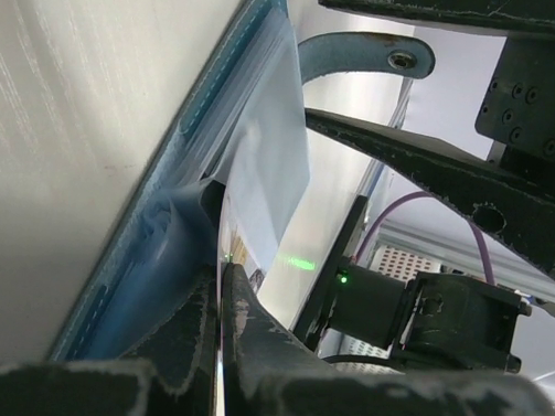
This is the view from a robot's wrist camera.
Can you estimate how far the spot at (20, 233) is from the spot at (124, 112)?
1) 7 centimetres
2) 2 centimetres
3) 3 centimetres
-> 3
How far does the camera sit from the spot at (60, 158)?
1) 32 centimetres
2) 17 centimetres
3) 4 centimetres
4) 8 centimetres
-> 4
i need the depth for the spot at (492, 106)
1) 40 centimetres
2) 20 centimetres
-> 2
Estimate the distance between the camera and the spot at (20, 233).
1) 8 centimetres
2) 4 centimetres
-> 1
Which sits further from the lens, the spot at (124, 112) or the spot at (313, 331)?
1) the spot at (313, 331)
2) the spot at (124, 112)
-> 1
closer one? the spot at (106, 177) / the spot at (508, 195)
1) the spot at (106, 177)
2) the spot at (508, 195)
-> 1
